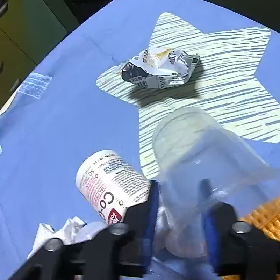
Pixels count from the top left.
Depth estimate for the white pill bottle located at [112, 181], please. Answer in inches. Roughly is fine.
~6 in
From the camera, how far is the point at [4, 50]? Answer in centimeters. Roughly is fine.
~129 cm
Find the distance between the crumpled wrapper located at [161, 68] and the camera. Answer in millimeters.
~194 mm
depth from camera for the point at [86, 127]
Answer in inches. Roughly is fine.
~10 in
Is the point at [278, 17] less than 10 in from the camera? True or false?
false
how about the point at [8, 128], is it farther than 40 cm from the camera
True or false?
false
